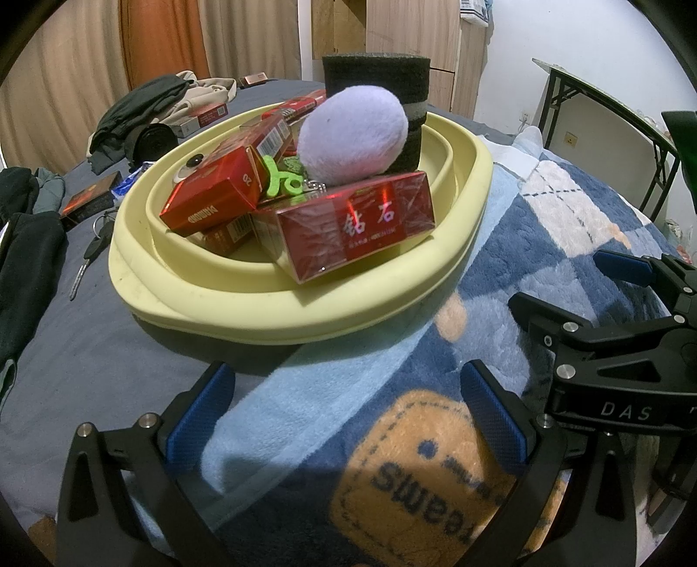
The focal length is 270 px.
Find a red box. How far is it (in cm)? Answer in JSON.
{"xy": [313, 233], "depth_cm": 8.0}
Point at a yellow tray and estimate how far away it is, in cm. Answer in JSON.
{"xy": [240, 298], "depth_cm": 8.8}
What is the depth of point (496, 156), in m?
0.216
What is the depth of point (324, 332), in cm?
9.2
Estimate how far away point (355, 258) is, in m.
0.086
